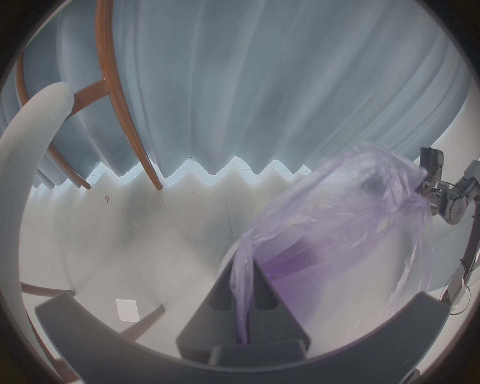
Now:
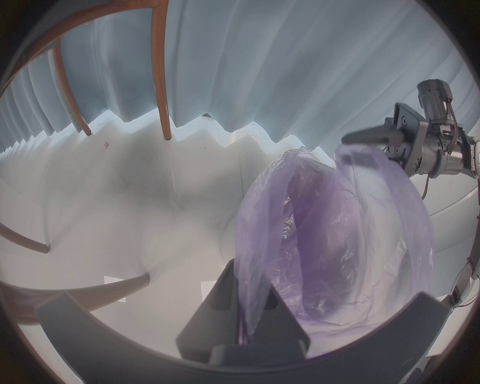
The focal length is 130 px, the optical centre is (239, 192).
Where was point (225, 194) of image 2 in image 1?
[216, 233]
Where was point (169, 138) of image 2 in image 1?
[160, 187]
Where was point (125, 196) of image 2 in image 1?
[133, 245]
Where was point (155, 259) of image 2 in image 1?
[166, 293]
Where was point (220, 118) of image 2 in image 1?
[202, 162]
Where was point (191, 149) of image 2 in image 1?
[181, 195]
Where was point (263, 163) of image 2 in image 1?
[247, 196]
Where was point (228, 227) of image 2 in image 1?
[221, 261]
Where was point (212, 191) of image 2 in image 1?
[204, 232]
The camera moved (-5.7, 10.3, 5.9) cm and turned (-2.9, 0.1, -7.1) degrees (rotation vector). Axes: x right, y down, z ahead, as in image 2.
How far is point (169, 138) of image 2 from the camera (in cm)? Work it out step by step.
Same point in image 1: (160, 187)
Lens distortion: too large to triangulate
Depth by eye ≈ 38.6 cm
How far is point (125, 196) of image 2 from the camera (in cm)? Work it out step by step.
Same point in image 1: (133, 245)
Lens distortion: too large to triangulate
Depth by eye ≈ 28.5 cm
